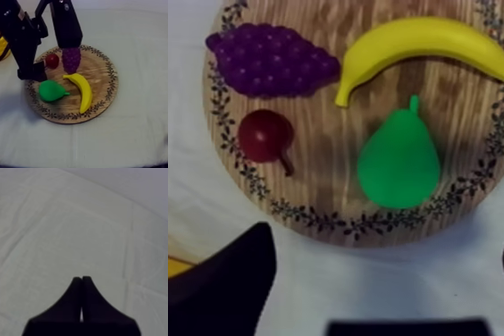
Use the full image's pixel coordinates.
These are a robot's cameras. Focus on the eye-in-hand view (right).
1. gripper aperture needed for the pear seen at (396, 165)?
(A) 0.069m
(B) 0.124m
A
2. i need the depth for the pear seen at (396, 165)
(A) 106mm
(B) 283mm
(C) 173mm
B
